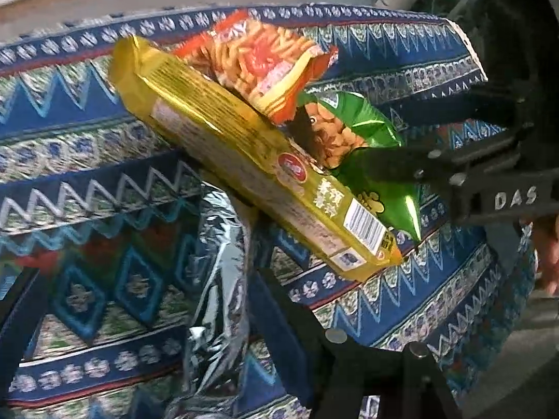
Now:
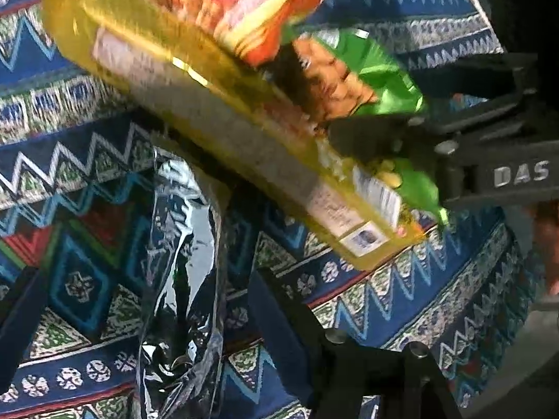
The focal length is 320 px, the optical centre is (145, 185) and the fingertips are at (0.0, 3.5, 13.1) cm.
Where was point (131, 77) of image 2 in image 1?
[181, 135]
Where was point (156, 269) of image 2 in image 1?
[202, 270]
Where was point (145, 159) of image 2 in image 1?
[191, 189]
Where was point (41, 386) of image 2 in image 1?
[102, 367]
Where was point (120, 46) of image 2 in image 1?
[173, 113]
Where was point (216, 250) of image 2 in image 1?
[246, 258]
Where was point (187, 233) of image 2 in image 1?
[227, 243]
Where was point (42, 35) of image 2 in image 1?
[107, 82]
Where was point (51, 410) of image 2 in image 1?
[108, 389]
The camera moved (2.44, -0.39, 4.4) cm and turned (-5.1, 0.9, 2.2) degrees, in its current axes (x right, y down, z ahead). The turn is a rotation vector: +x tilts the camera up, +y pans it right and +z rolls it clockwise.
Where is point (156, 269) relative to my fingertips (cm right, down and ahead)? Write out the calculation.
Match in image 1: (202, 270)
Lens distortion: too large to triangulate
Estimated depth ≈ 12.4 cm
Right of the camera = (x − centre x) × depth ÷ focal length = (156 − 145) × 12.4 ÷ 320 = 0.4 cm
Down from the camera = (y − centre y) × depth ÷ focal length = (269 − 185) × 12.4 ÷ 320 = 3.3 cm
From the fingertips = (right, down, depth) − fingertips = (0.4, 3.3, 12.4) − (0.0, 3.5, 13.1) = (0.4, -0.2, -0.7) cm
Between the fingers? yes
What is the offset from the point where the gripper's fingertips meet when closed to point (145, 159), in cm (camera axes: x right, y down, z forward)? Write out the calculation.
Match in image 1: (191, 189)
Lens distortion: small
Corrected for the turn = (191, 189) rotated by (5.1, -0.9, -2.2) degrees = (186, 159)
Shift in x = 186 − 145 = 41 px
Pixels from centre = 186 − 145 = 41 px
Depth = (focal length × move right − pixels from centre × move ahead) ÷ shift = (320 × 2.44 − 41 × 4.4) ÷ 41 = (780.8 − 180.4) ÷ 41 = 600.4 ÷ 41 = 14.6 cm
Right of the camera = (x − centre x) × depth ÷ focal length = (145 − 145) × 14.6 ÷ 320 = 0.0 cm
Down from the camera = (y − centre y) × depth ÷ focal length = (159 − 185) × 14.6 ÷ 320 = -1.2 cm
From the fingertips = (right, down, depth) − fingertips = (0.0, -1.2, 14.6) − (0.0, 3.5, 13.1) = (0.0, -4.7, 1.5) cm
Between the fingers? no
